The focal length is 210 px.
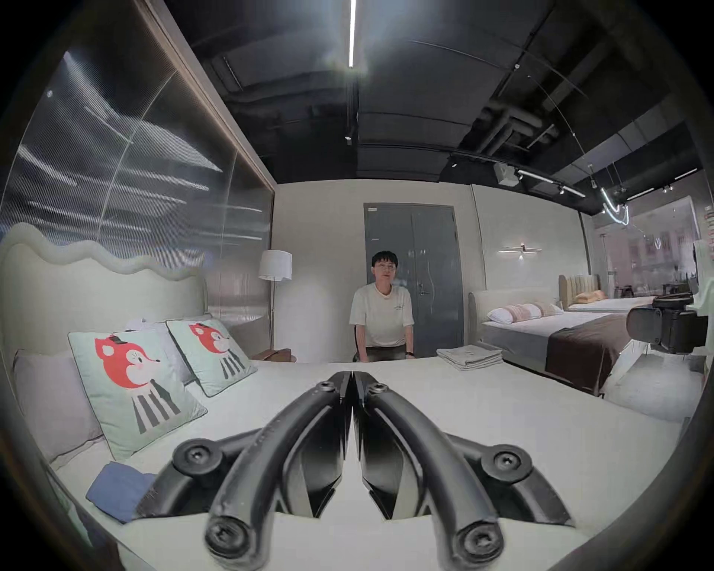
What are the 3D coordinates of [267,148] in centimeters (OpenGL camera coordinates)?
(-158.2, 241.6, -300.6)

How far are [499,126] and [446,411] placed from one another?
3726 mm

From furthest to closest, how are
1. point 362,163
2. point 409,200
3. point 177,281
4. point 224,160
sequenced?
1. point 409,200
2. point 362,163
3. point 224,160
4. point 177,281

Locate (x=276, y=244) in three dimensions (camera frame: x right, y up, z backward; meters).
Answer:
(-1.169, 0.577, -2.854)

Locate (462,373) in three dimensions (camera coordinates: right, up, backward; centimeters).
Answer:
(52.6, -44.5, -92.5)

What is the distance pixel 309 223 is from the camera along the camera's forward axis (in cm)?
290.3

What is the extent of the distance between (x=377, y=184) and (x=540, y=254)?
10.734 feet

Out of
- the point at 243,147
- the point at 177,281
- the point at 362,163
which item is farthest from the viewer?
the point at 362,163

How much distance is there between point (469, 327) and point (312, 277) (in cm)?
239.6

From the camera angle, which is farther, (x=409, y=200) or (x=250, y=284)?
(x=409, y=200)

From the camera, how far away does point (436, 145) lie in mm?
2165

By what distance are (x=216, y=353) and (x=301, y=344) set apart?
194.1cm

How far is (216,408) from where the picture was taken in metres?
0.582

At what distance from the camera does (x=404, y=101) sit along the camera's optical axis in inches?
59.25

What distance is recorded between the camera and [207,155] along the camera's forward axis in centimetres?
127.7

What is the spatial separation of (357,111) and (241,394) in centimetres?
246.9

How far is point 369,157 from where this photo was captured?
2.512 metres

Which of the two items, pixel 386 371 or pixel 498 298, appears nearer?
pixel 386 371

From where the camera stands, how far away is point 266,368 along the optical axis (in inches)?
44.27

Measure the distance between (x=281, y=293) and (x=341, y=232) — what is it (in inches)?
46.68

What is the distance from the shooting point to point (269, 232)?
2849 mm

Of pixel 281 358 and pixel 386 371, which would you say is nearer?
pixel 386 371

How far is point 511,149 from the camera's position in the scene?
293.2 centimetres
